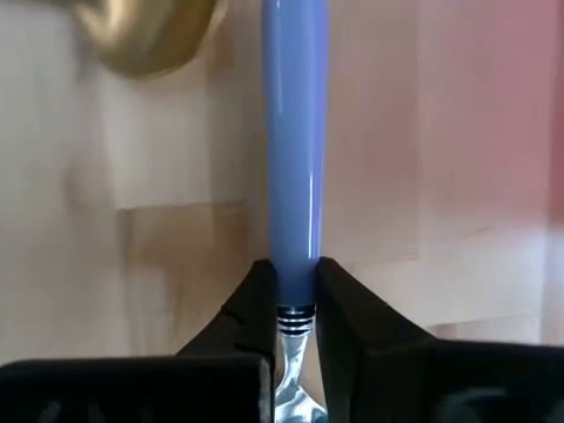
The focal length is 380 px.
- Need depth of pixel [29, 102] from the camera. In centimeters, please.
- approx. 10.0 centimetres
- Need depth of pixel [249, 192] from the camera. In centimeters, please.
- approx. 11.5 centimetres
- Need depth of pixel [120, 64] from the camera. In centimeters, please.
- approx. 10.0 centimetres
- Need depth of pixel [26, 256] from the camera. In centimeters, please.
- approx. 10.5 centimetres
- Need depth of pixel [188, 160] from the camera. In centimeters, please.
- approx. 11.1 centimetres
